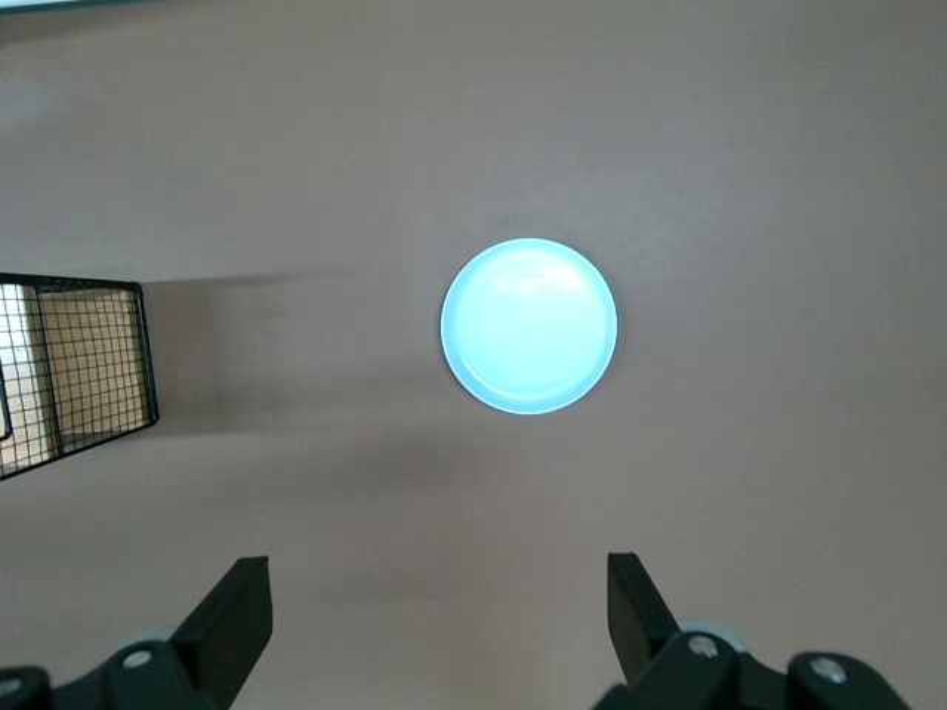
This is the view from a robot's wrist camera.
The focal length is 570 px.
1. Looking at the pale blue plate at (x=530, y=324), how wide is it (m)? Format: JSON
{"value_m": 0.19}
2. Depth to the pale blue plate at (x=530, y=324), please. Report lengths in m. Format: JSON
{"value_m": 0.61}
